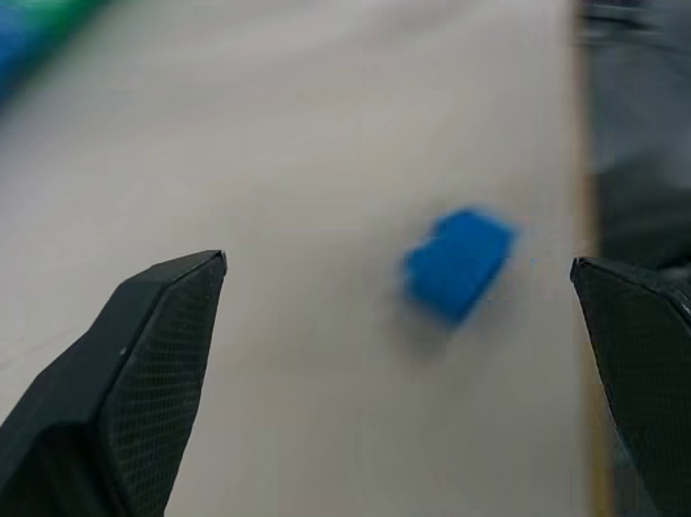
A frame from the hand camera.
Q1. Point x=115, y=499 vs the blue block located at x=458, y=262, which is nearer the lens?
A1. Point x=115, y=499, it seems.

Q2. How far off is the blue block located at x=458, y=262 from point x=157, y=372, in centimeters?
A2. Roughly 10.3 cm.

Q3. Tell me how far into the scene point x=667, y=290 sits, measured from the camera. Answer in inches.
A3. 2.9 in, roughly.

